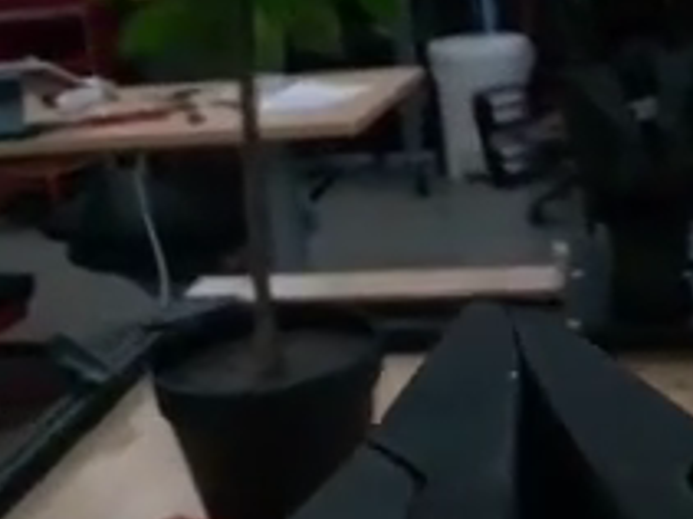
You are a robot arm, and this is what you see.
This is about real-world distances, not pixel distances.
est. distance pixel x=4, y=484 to pixel x=169, y=96 ... 215 centimeters
est. distance pixel x=458, y=461 to pixel x=195, y=356 ... 50 centimeters
est. distance pixel x=655, y=500 to pixel x=425, y=156 ... 429 centimeters
farther object (pixel x=458, y=461 | pixel x=4, y=484) ... pixel x=4, y=484
pixel x=602, y=376 distance from lens ... 9 centimeters
depth to pixel x=195, y=356 ... 57 centimeters
range to pixel x=655, y=500 ... 7 centimeters
sensor-to-pixel x=169, y=96 distance ... 269 centimeters
